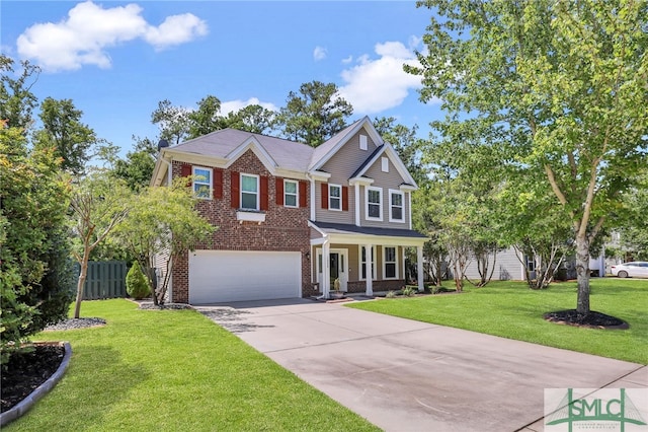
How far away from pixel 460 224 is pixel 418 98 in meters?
5.98

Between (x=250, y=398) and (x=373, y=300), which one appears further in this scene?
(x=373, y=300)

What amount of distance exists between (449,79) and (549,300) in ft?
30.6

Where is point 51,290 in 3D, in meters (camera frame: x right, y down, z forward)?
(-4.73, 1.29, 6.77)

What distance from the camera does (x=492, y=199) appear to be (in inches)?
509

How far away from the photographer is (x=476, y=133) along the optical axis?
1267 cm

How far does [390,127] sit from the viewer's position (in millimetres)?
35000

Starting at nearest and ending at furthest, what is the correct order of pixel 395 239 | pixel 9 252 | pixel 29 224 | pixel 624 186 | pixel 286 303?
pixel 9 252, pixel 29 224, pixel 624 186, pixel 286 303, pixel 395 239

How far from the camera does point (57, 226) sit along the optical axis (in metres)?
6.70

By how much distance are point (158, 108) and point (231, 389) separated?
33.5 metres

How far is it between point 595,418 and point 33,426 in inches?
246

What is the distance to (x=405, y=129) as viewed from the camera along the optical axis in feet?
116

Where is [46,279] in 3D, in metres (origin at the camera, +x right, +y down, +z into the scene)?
(-4.75, 1.08, 6.68)

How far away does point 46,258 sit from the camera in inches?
259

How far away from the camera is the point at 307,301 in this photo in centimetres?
1609

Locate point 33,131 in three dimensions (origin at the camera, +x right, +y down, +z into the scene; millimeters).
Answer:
(-11548, -3366, 15547)

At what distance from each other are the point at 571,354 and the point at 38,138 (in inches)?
718

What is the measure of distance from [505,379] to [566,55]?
354 inches

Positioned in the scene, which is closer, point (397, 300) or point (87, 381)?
point (87, 381)

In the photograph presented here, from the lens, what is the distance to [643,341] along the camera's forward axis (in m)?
8.56

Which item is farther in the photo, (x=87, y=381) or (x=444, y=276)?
(x=444, y=276)

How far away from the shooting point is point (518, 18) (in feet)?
37.3

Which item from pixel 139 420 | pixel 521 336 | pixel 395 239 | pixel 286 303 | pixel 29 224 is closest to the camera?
pixel 139 420
